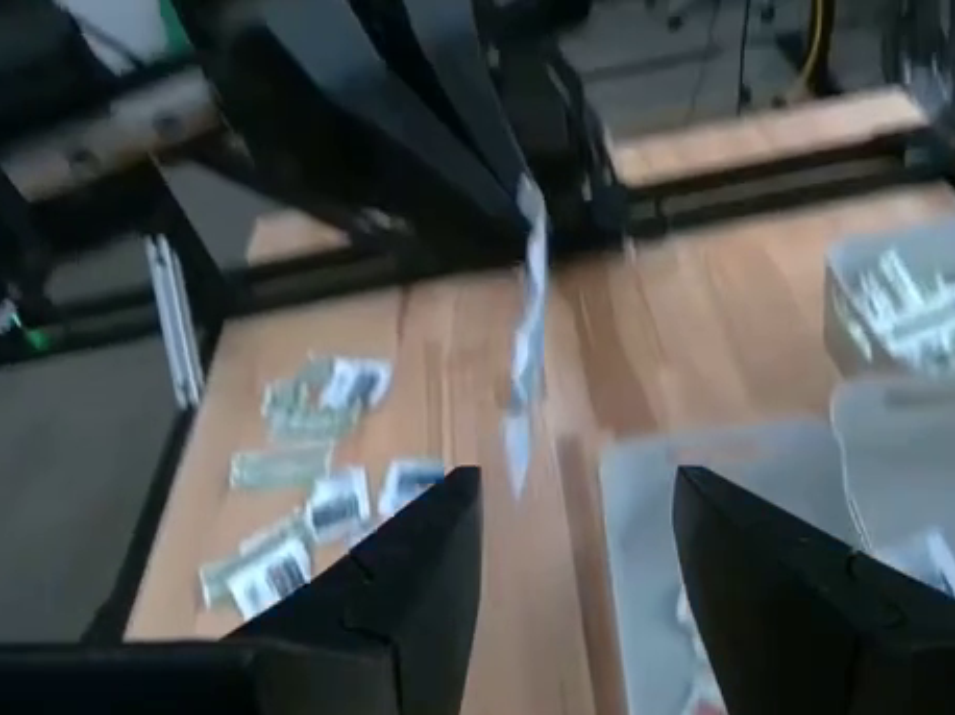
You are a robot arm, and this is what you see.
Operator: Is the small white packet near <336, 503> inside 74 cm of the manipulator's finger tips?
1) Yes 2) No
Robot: 1
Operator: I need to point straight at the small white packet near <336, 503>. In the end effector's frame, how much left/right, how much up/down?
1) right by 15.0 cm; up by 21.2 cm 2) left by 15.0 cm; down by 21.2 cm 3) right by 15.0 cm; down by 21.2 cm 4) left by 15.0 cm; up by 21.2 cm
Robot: 2
